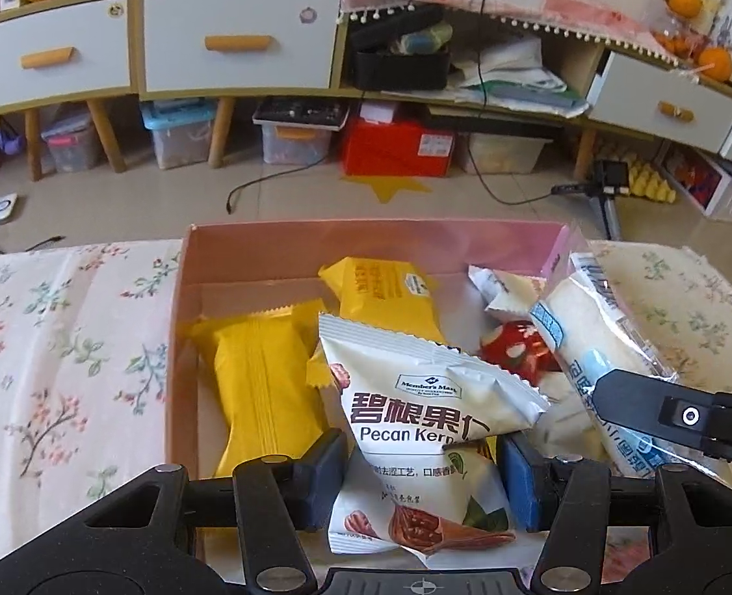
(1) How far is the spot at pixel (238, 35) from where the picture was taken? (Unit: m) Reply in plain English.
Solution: The camera is separated from the spot at pixel (238, 35) by 0.760 meters.
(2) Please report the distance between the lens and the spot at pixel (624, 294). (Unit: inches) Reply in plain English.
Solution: From where the picture was taken, the spot at pixel (624, 294) is about 13.3 inches away.
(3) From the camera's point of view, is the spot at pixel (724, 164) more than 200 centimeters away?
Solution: no
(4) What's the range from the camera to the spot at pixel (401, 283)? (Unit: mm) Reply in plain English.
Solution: Along the camera's viewing axis, the spot at pixel (401, 283) is 249 millimeters out.
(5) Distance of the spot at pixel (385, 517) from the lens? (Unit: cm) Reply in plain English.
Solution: From where the picture was taken, the spot at pixel (385, 517) is about 12.8 centimeters away.
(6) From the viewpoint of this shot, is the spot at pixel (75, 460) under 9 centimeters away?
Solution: no
